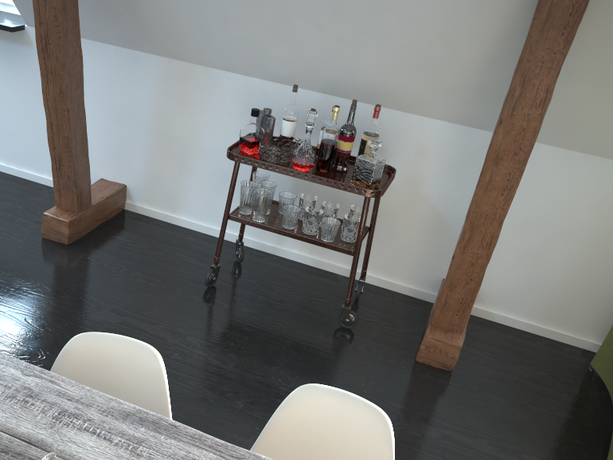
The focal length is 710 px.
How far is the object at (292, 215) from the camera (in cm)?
344.5
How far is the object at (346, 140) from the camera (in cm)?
326.9
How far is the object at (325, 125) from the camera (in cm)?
338.9
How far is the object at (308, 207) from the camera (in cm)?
354.7
